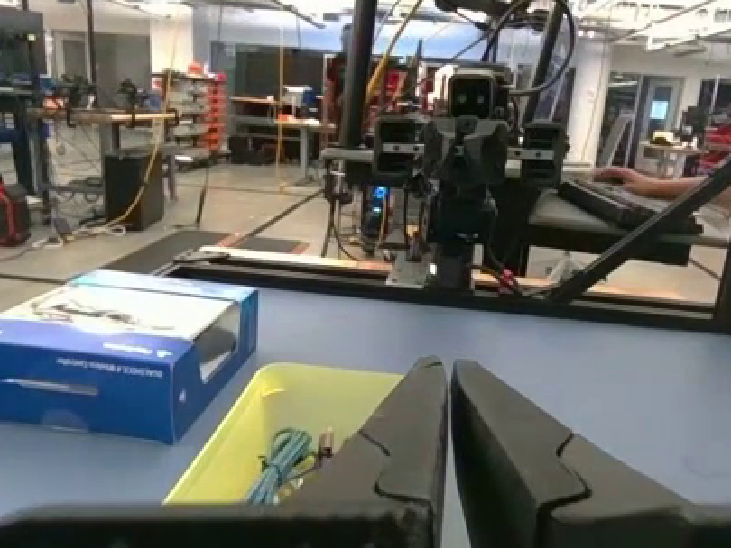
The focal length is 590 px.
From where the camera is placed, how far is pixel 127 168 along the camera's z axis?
3.668 m

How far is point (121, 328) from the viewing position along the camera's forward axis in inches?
18.84

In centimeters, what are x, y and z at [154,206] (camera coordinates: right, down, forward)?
(-132.1, -42.4, 374.6)

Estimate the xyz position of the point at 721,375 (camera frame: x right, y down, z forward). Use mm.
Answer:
(377, 108, 595)

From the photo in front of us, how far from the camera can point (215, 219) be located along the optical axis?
3.524 m

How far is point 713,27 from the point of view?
3880mm

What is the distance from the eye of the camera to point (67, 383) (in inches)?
17.63

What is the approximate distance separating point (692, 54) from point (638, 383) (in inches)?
169.41

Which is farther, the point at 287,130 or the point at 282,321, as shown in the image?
the point at 287,130

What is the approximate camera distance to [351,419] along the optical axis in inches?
16.93

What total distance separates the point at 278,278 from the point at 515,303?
30.9 cm

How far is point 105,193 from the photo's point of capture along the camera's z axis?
3.696 metres

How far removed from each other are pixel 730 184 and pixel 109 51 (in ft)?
16.349

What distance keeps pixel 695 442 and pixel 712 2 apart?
441.7 cm

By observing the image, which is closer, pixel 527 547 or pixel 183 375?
pixel 527 547

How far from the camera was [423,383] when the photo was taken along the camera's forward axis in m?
0.093

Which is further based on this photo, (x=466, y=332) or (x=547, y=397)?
(x=466, y=332)

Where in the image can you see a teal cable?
[287, 465]
